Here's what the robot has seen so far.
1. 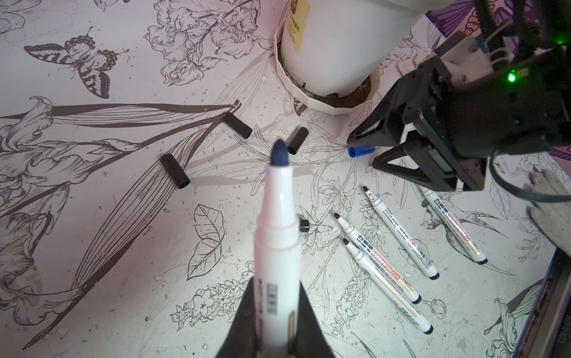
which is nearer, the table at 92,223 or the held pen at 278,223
the held pen
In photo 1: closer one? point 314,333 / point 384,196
point 314,333
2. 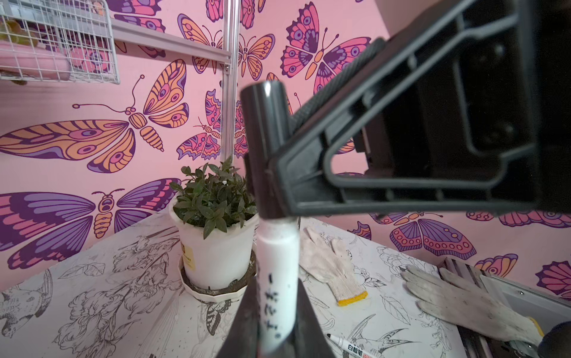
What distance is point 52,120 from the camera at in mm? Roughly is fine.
344 mm
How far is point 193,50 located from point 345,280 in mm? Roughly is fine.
624 mm
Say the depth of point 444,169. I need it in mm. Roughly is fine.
69 mm
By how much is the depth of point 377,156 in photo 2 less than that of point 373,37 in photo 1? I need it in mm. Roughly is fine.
104 mm
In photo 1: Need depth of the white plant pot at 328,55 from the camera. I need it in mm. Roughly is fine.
226 mm
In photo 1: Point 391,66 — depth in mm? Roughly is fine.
346 mm
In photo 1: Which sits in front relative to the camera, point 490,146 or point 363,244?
point 490,146
